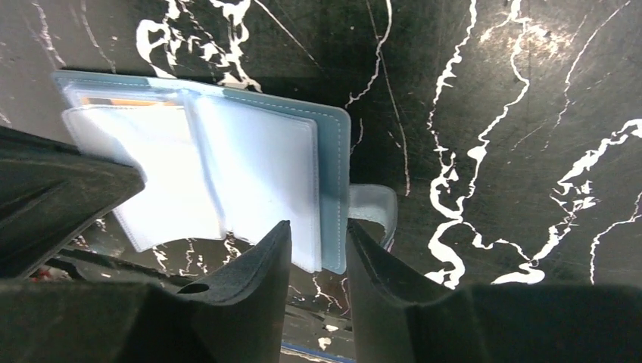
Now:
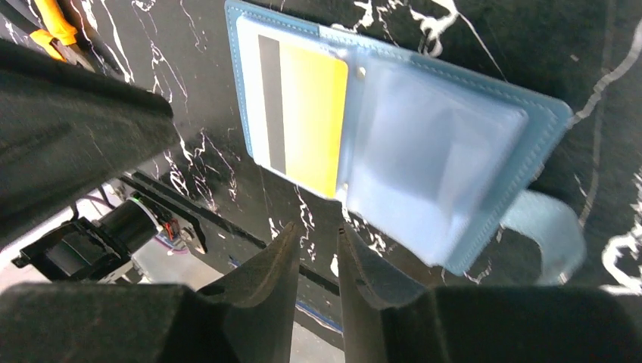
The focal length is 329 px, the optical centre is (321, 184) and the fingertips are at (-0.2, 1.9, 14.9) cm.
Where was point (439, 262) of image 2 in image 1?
[317, 265]
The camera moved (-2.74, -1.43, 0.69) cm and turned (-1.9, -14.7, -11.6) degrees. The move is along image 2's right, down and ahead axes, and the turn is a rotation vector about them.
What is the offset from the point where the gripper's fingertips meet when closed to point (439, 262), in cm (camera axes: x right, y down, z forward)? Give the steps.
In image 1: (317, 265)
Lens distortion: small
Corrected for the turn = (317, 265) rotated by (1.9, 14.7, 11.6) degrees = (386, 261)
Disparity in x = 386 - 439 = -53 px
Pixels from centre = 386 - 321 = 65 px
Depth = (focal length * move right - pixels from centre * move ahead) / disparity = (329 * (-2.74) - 65 * 0.69) / (-53) = (-901.46 - 44.85) / (-53) = -946.31 / (-53) = 17.9 cm
Right of the camera = (x - centre x) * depth / focal length = (439 - 321) * 17.9 / 329 = 6.4 cm
Down from the camera = (y - centre y) * depth / focal length = (262 - 184) * 17.9 / 329 = 4.2 cm
Offset = (right, down, depth) - fingertips = (6.4, 4.2, 17.9) - (-0.2, 1.9, 14.9) = (6.6, 2.3, 3.0) cm
Between the fingers? no
